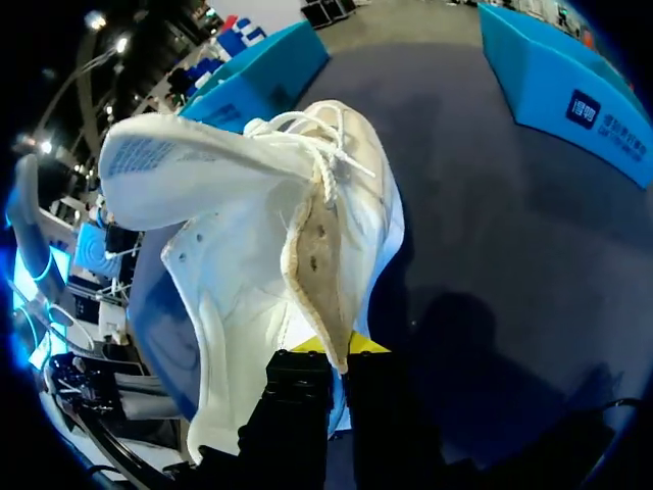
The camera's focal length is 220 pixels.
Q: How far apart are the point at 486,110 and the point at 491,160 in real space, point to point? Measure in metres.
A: 0.105 m
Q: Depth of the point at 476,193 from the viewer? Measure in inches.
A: 7.5 in
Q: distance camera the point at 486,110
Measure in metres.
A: 0.208 m
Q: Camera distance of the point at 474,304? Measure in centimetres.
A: 16.5 cm
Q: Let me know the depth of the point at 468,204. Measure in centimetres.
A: 19.1 cm
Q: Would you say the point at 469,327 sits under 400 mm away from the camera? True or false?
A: true
